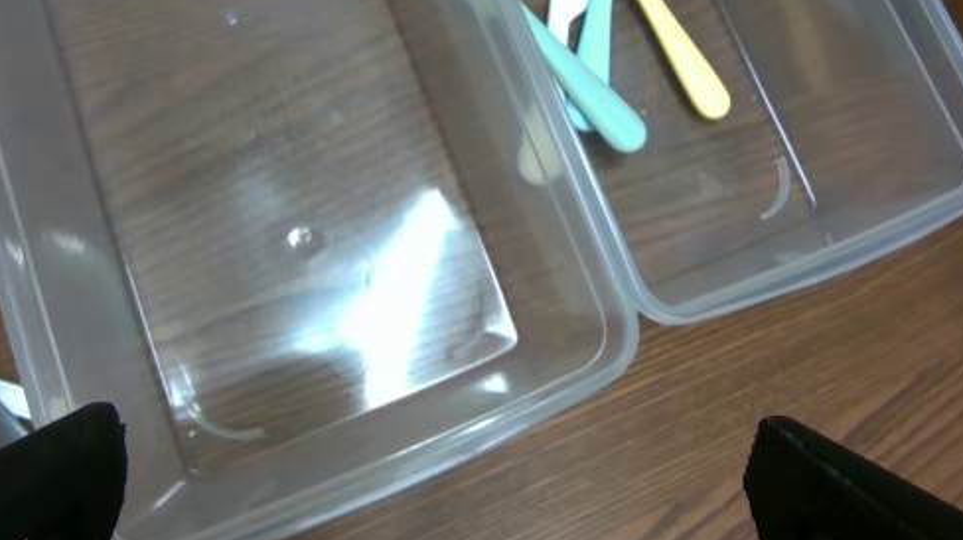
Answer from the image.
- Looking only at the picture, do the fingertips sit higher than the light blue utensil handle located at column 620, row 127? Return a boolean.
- False
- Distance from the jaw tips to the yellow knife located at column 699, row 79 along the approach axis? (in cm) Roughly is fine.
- 27 cm
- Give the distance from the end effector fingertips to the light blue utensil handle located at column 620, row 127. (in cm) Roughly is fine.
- 26 cm
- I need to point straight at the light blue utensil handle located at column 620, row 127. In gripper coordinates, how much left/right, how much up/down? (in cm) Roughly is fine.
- Right: 9 cm / down: 3 cm
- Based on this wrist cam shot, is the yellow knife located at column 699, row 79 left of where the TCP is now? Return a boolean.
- False
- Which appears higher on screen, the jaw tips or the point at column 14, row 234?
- The point at column 14, row 234
